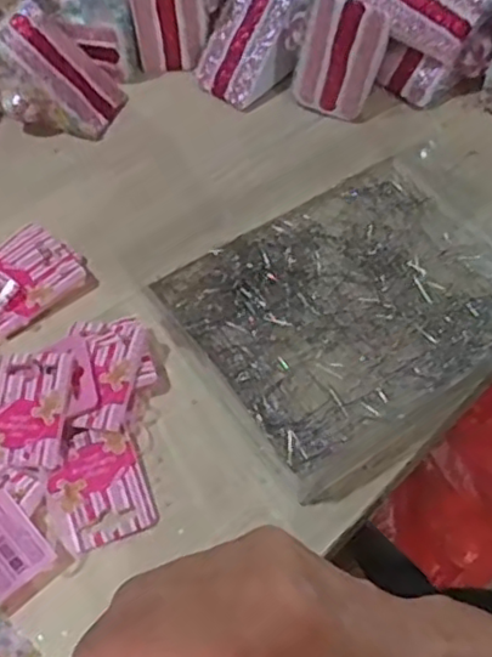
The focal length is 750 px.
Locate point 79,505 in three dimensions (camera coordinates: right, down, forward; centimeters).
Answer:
(-8.4, 9.0, 38.3)

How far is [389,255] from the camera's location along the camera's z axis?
18.84 inches

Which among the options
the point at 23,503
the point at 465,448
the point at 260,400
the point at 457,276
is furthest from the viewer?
the point at 465,448

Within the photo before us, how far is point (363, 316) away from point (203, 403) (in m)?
0.111

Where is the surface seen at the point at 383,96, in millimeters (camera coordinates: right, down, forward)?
(105, -176, 571)

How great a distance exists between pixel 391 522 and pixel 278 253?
2.472 ft

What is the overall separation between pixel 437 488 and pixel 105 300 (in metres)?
0.834

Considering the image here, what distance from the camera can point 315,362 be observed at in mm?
434

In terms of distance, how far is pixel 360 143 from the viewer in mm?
538

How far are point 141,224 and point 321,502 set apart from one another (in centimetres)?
23.1

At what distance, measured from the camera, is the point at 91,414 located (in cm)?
40.2

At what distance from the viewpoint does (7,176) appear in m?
0.540

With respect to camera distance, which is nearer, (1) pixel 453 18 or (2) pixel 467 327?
(2) pixel 467 327

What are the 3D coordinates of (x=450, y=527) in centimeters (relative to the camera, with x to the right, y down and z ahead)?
(31.4, 30.7, 113.3)

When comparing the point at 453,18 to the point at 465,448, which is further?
the point at 465,448

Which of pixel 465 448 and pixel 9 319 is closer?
pixel 9 319

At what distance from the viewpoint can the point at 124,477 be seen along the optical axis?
0.391m

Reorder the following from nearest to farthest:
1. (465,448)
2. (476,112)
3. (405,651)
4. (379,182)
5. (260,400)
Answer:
(405,651) < (260,400) < (379,182) < (476,112) < (465,448)

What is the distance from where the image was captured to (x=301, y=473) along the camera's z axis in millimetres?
395

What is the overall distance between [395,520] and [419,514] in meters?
0.041

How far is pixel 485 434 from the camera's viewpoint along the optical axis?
118.0cm

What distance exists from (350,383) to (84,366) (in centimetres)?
14.8

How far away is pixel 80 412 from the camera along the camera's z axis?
401 millimetres
